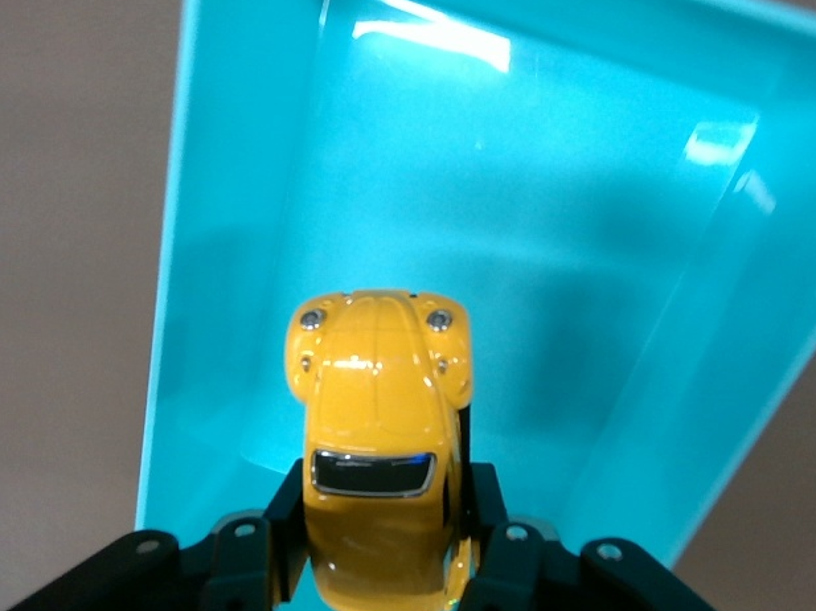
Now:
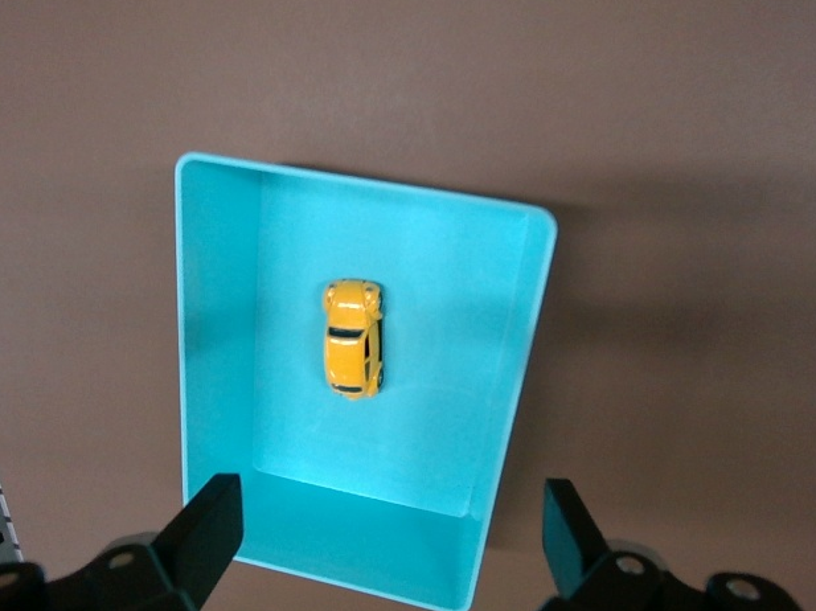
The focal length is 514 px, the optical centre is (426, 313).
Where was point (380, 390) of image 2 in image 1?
hidden
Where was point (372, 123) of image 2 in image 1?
out of view
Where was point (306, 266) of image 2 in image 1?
[373, 161]
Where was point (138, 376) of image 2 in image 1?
[74, 303]
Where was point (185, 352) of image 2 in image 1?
[170, 268]
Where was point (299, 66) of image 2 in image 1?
out of view
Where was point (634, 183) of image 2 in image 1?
out of view
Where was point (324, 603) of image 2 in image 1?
out of view
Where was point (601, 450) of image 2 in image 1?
[752, 486]
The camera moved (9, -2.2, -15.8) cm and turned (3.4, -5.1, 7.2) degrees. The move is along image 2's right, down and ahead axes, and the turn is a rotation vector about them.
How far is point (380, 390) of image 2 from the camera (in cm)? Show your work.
In image 1: hidden, so can't triangulate
Estimated depth ≈ 46.5 cm
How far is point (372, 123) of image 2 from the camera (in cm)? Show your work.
In image 1: out of view, so can't triangulate
Estimated depth ≈ 39.4 cm
